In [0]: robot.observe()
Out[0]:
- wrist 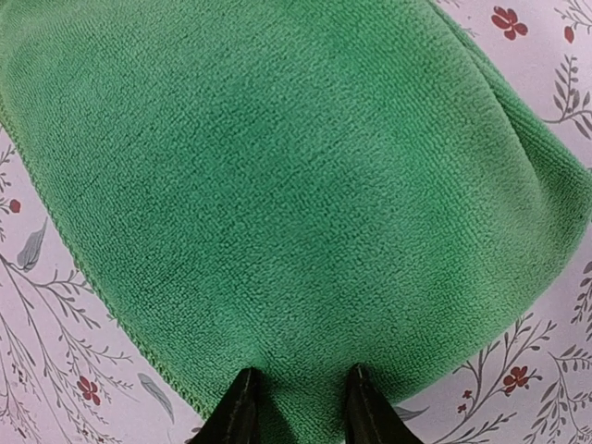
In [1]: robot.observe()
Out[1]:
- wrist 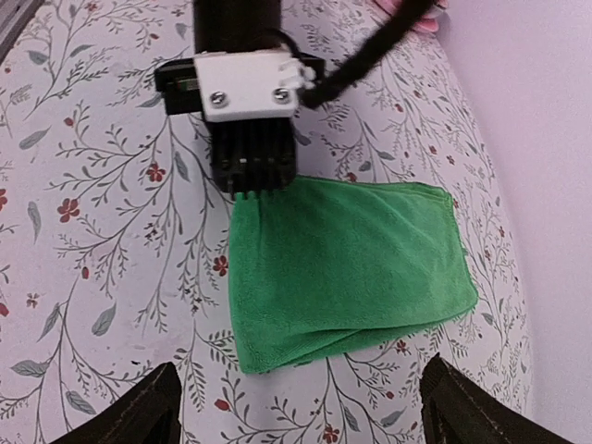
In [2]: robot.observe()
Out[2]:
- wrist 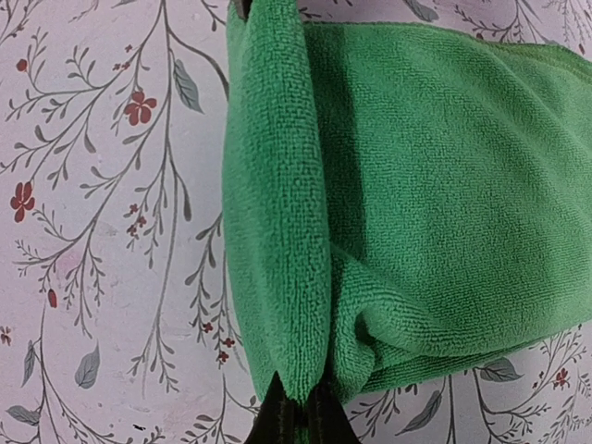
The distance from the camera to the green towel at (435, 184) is 10.9 cm.
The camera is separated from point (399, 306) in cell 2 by 8.8 cm.
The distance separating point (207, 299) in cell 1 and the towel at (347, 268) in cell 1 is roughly 11.9 cm.
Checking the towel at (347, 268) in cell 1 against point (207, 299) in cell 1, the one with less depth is point (207, 299) in cell 1.
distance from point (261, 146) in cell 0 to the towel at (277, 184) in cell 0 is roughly 1.2 cm
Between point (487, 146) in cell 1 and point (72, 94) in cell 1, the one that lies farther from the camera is point (487, 146) in cell 1.
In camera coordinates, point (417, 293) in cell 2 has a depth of 10.2 cm.
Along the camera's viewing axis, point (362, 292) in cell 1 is 26.3 cm out.
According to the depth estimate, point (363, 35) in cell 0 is 8.5 cm from the camera.
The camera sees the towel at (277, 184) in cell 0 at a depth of 9.0 cm.
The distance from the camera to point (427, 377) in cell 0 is 8.9 cm.
